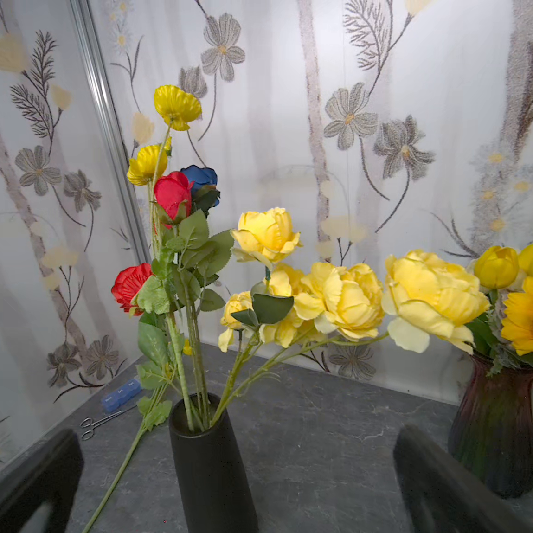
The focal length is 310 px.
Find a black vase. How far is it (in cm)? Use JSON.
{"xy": [215, 491], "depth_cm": 37.5}
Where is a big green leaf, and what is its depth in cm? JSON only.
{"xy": [270, 306], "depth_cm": 24.5}
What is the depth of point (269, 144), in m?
0.66
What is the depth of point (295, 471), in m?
0.55
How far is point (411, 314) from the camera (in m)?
0.19
